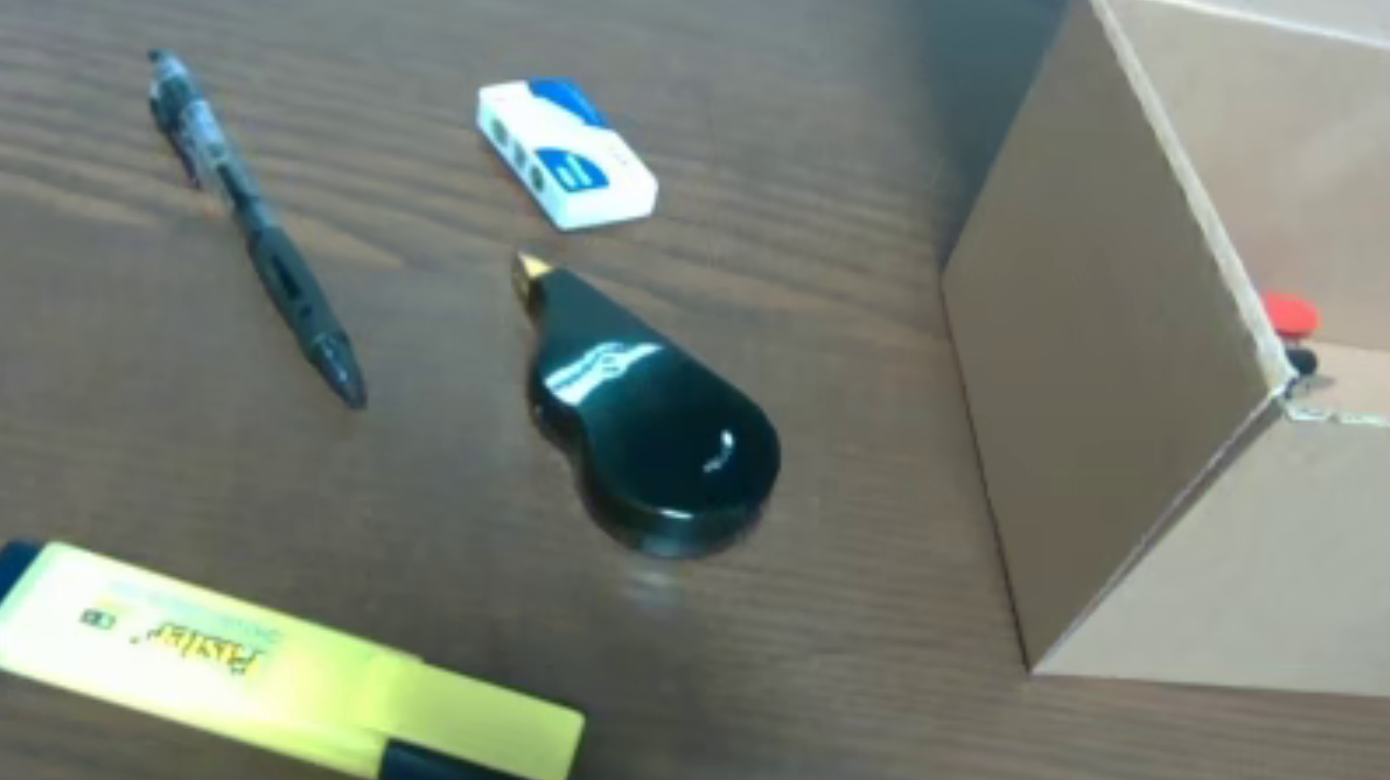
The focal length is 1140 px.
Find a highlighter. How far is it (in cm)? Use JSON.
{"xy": [113, 631], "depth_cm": 20.7}
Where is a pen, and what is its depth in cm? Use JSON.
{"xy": [190, 127], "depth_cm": 30.3}
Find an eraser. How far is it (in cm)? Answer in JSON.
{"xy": [579, 169], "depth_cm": 31.5}
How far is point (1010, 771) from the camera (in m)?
0.246
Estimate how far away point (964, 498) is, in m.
0.292
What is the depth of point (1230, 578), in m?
0.232
